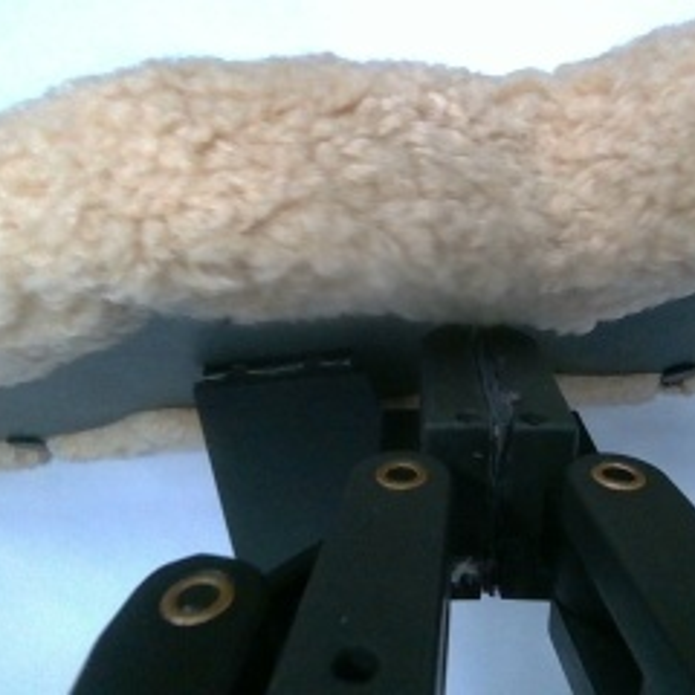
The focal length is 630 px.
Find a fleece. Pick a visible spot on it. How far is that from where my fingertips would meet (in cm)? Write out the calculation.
Where the fingertips would meet: at (459, 383), depth ≈ 11.2 cm
Fleece: at (319, 186), depth ≈ 7.5 cm
Ahead = object depth - fingertip depth = 7.5 - 11.2 = -3.7 cm
Right of the fingertips ≈ -2.0 cm
Down from the fingertips ≈ -2.6 cm
Straight-line distance = sqrt(ahead^2 + right^2 + down^2) = sqrt((-3.7)^2 + (-2.0)^2 + (-2.6)^2) = 4.9 cm
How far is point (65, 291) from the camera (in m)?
0.078
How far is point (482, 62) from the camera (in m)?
0.267
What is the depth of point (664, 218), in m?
0.080
